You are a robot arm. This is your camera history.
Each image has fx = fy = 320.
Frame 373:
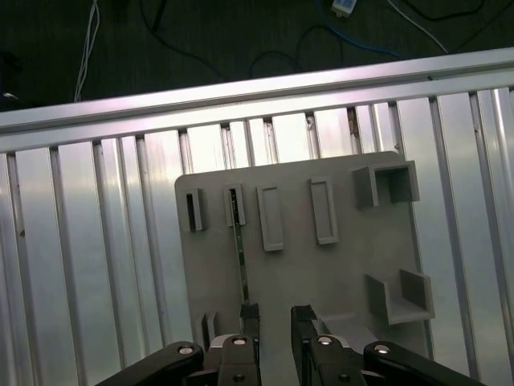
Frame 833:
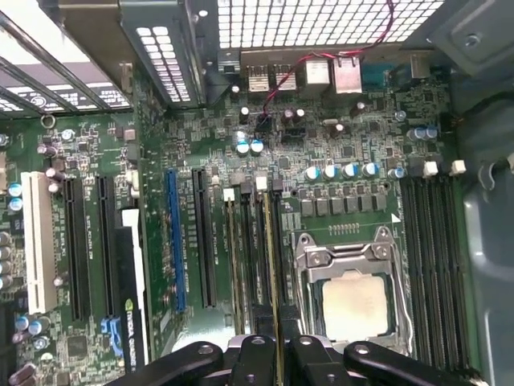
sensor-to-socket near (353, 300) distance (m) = 0.212
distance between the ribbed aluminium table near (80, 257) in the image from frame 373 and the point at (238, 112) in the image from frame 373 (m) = 0.197
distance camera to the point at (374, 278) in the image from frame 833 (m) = 0.214
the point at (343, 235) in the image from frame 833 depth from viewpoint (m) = 0.220
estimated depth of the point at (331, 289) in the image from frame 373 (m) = 0.285
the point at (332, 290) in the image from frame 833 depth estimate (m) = 0.212
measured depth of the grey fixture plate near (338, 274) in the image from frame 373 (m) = 0.285
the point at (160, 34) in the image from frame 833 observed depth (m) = 0.126
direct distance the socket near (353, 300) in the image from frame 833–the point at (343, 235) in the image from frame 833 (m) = 0.044
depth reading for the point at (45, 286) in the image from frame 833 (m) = 0.191
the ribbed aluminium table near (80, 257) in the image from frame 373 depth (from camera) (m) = 0.289
